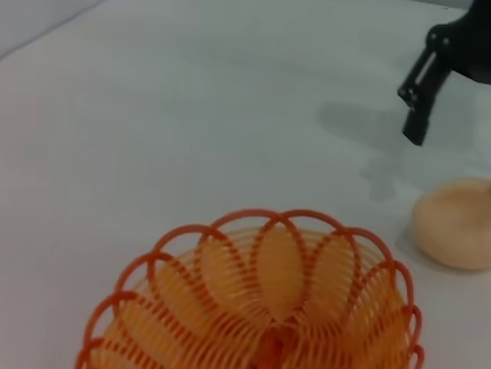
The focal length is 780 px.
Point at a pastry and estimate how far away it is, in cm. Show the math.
Position in the image: (463, 223)
Edge pixels: (463, 179), (463, 271)
Size in pixels = 271 − 179 = 92 px
True size ≈ 5.3 cm
Distance = focal length × true size ÷ size in pixels = 780 × 5.3 ÷ 92 = 44.9 cm
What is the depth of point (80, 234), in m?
0.457
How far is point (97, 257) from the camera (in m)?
0.440
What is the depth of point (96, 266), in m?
0.433
